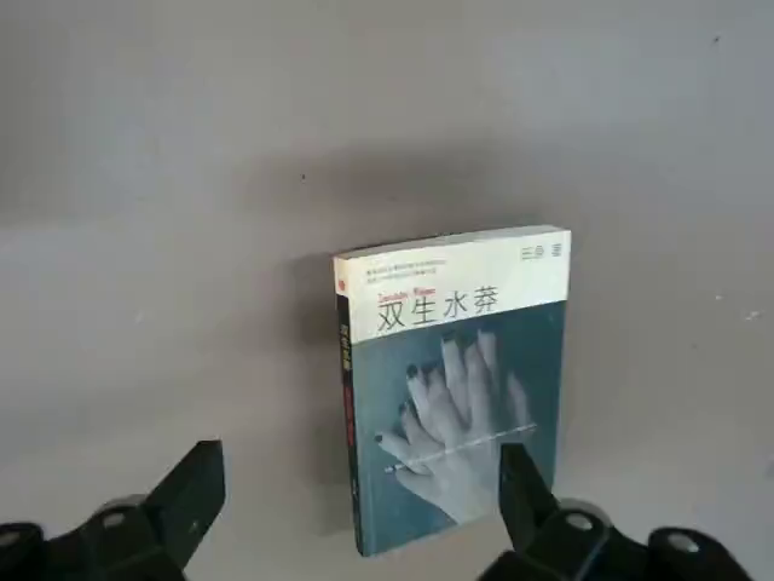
How far do I shift left or right to line up with the book near [454, 401]? (in centimetres) Format: JSON Positive means right.
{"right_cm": 5.0}
tcp to the book near [454, 401] along the approach axis, how far
(in centimetres) Format: JSON
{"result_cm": 16.0}
